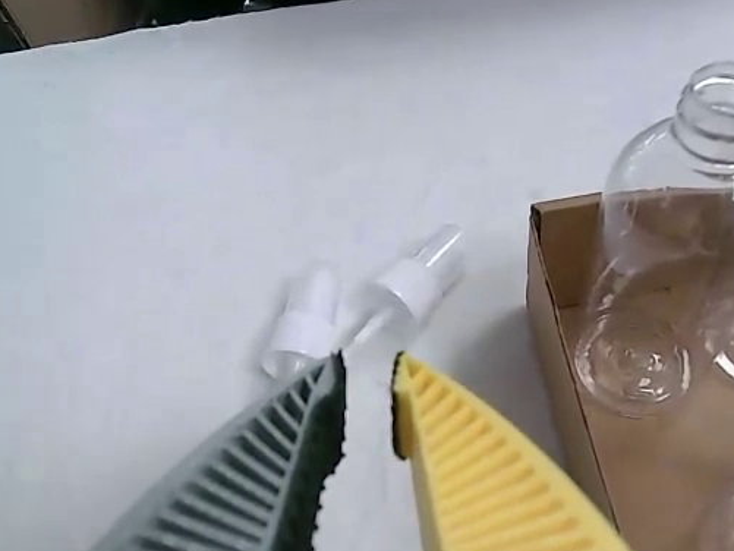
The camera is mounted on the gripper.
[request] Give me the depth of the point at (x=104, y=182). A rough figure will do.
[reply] 13in.
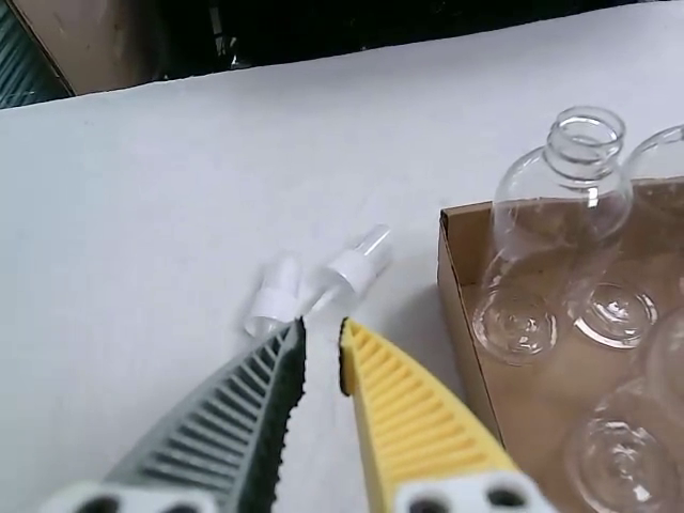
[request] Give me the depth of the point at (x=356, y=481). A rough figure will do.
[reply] 8in.
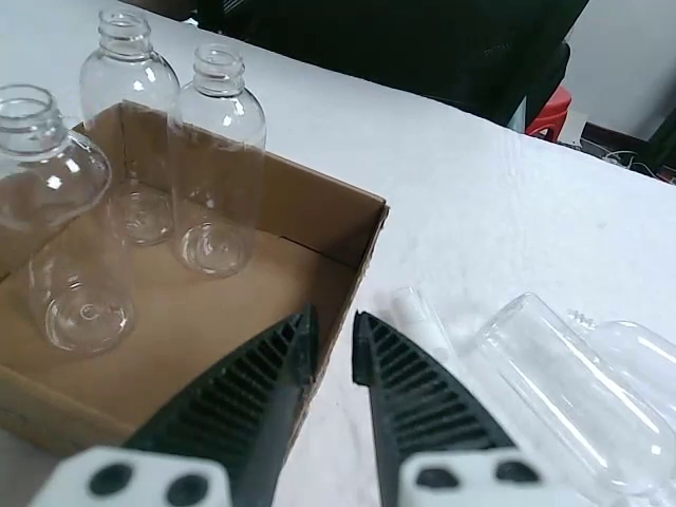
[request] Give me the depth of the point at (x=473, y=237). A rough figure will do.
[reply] 13in.
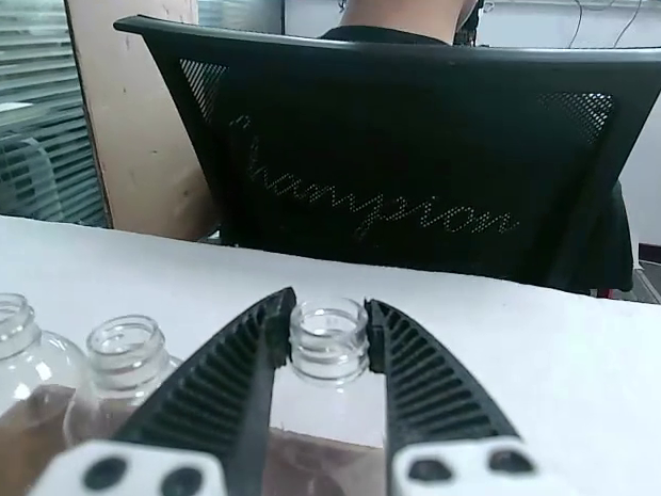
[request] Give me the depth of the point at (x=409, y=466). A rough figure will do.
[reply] 3in.
